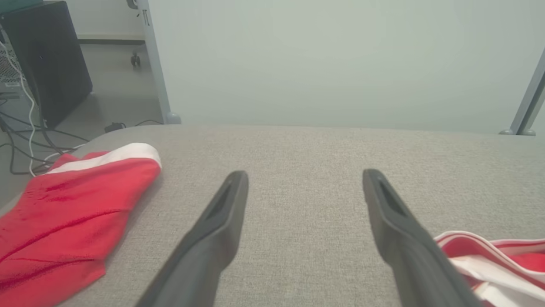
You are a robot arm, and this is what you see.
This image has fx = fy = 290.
Q1. Determine whether the point at (4, 68) or the point at (326, 259) is closer to the camera.
A1. That would be the point at (326, 259).

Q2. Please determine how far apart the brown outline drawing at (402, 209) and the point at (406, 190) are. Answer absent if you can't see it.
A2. absent

Q3. Is a dark computer case visible?
A3. Yes

